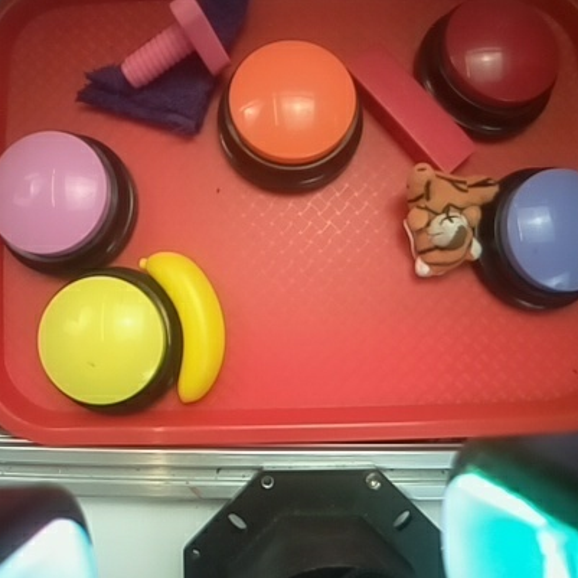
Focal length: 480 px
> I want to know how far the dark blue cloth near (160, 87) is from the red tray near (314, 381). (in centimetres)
~20.0 cm.
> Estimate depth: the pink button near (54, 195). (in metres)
~0.261 m.
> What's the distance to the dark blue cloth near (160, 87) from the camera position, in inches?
~11.0 in.
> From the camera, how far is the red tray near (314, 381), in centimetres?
~28.9 cm.
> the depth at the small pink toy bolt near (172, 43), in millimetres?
~260 mm.
